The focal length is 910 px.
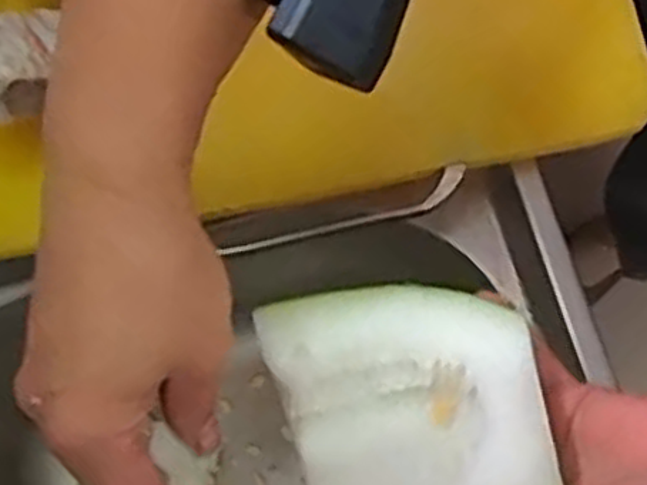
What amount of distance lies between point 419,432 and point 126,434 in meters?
0.12

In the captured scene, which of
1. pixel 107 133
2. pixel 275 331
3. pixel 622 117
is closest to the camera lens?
pixel 107 133

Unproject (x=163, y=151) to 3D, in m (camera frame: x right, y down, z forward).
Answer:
(-0.047, -0.027, 0.273)

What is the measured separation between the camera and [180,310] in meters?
0.29

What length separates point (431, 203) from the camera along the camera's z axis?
16.21 inches

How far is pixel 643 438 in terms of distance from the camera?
32.3 cm

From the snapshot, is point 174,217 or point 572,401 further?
point 572,401

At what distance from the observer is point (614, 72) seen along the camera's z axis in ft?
1.36

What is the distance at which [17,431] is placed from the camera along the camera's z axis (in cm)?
55.1

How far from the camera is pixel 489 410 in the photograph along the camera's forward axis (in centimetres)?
32.6

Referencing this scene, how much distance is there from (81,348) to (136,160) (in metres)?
0.06

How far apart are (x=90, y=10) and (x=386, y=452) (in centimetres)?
19.4

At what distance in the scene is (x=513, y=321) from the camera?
33.9cm

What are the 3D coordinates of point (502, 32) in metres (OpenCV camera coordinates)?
(0.086, -0.100, 0.434)

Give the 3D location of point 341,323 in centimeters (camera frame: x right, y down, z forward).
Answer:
(0.7, 3.0, 33.9)

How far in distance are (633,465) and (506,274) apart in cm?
13.9

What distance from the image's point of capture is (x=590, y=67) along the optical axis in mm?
420

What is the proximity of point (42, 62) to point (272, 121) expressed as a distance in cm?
10.2

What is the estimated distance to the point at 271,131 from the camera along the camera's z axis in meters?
0.42

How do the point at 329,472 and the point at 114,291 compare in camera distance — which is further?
the point at 329,472

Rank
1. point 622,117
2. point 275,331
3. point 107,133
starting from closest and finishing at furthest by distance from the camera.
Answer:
point 107,133 < point 275,331 < point 622,117

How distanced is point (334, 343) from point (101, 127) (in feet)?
0.40
